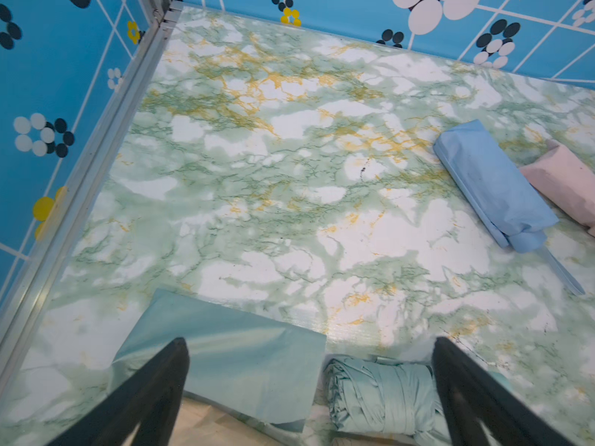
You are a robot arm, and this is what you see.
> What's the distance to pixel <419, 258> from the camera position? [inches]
about 12.4 in
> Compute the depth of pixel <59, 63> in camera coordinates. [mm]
about 311 mm
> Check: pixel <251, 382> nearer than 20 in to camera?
yep
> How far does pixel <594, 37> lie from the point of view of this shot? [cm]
about 41.7 cm
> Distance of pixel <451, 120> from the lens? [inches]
about 15.7 in
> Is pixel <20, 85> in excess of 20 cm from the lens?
yep
